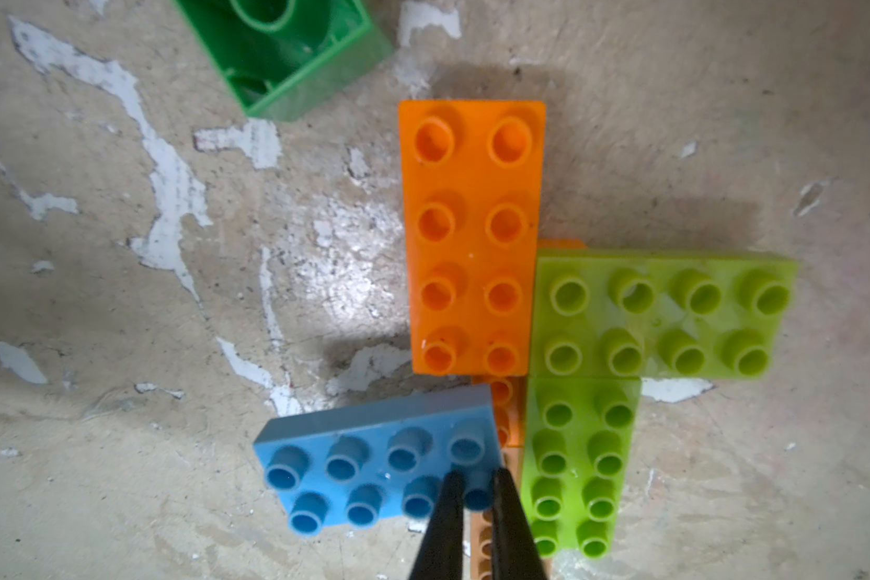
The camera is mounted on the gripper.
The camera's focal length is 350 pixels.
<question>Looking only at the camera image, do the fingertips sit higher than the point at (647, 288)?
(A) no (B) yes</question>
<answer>A</answer>
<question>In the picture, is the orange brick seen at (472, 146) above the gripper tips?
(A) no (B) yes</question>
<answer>B</answer>
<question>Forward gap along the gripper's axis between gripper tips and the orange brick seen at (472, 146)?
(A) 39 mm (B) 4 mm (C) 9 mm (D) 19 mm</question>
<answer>D</answer>
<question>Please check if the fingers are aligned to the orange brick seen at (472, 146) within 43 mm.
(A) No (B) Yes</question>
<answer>A</answer>
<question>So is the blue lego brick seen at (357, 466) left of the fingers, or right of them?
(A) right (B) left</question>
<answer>B</answer>
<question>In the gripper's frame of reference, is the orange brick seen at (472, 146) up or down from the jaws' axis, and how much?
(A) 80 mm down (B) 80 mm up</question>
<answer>B</answer>
